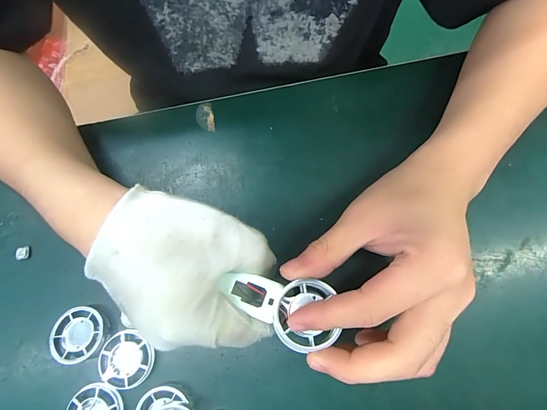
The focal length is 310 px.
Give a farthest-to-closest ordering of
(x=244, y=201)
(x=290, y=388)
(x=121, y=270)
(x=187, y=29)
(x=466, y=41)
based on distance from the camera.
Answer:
1. (x=466, y=41)
2. (x=187, y=29)
3. (x=244, y=201)
4. (x=290, y=388)
5. (x=121, y=270)

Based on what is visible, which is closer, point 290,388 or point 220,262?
point 220,262

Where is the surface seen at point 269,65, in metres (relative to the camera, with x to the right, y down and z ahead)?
(-0.004, -0.155, 0.345)

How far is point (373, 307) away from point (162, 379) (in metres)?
0.173

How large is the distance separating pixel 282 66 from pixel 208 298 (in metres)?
0.276

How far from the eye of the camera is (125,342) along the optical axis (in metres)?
0.230

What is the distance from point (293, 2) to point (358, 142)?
0.145m

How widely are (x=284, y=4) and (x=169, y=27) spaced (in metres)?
0.115

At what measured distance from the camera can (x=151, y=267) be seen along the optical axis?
0.527 ft

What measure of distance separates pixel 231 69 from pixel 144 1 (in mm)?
102

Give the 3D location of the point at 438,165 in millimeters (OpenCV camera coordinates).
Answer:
(105, -25, 197)

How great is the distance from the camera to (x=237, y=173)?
0.910 ft

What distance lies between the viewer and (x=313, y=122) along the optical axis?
0.939 ft

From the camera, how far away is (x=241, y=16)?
12.03 inches

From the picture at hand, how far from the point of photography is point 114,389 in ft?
0.731

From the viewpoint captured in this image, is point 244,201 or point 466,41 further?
point 466,41

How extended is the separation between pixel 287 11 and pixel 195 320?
285 mm

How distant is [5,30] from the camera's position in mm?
258

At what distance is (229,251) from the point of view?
172 millimetres

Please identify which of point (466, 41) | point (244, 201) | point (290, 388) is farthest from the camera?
point (466, 41)

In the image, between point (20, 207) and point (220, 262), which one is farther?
point (20, 207)

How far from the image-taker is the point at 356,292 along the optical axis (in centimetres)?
16.0

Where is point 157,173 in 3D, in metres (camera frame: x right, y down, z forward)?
(-0.104, -0.029, 0.278)
